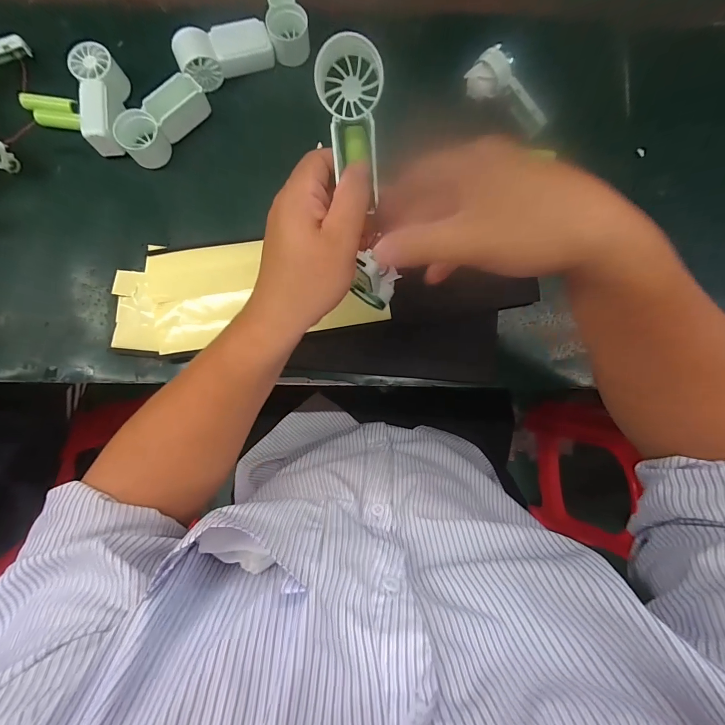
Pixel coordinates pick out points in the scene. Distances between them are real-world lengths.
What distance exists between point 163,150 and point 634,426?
0.496 m

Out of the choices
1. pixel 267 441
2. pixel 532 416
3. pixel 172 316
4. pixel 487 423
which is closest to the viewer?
pixel 172 316

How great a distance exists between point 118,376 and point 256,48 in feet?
1.159

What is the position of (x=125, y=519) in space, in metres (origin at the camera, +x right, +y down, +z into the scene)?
(-0.159, 0.105, 0.239)

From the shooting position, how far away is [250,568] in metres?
0.233

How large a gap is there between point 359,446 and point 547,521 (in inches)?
34.69

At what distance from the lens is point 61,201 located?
362 millimetres

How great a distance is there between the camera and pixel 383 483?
0.329 m

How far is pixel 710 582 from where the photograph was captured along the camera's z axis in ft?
0.677

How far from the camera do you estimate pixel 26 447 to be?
0.485 metres

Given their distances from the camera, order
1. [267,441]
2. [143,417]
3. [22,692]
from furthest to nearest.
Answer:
[267,441]
[143,417]
[22,692]

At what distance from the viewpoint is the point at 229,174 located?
0.409 m

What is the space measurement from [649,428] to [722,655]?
14.0cm

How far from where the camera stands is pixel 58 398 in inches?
21.21

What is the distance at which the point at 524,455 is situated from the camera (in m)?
1.074

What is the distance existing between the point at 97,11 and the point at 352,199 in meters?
0.429

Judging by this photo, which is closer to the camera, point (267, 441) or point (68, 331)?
point (68, 331)

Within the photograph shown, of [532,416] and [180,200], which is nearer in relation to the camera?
[180,200]

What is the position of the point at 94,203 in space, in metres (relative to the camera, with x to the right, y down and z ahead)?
(-0.270, -0.161, 0.361)

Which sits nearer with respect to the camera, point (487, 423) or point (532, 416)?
point (487, 423)

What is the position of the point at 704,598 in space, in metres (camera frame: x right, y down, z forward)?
(0.197, 0.136, 0.206)

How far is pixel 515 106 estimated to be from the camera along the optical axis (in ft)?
1.200

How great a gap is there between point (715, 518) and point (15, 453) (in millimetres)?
722
